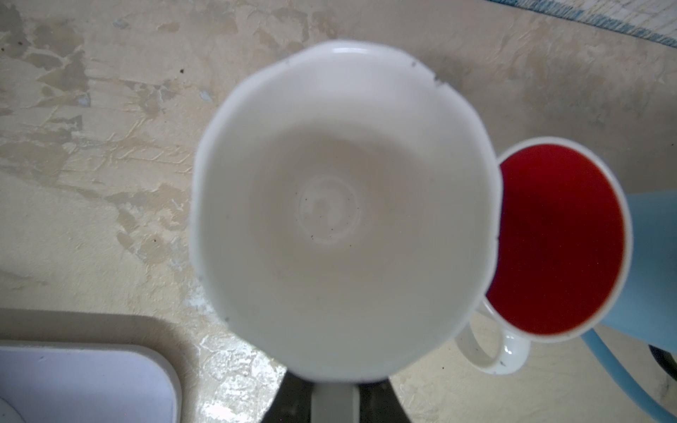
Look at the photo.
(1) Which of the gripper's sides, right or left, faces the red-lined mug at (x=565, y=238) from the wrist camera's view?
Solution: right
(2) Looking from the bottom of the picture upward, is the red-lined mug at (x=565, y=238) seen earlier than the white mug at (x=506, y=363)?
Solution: no
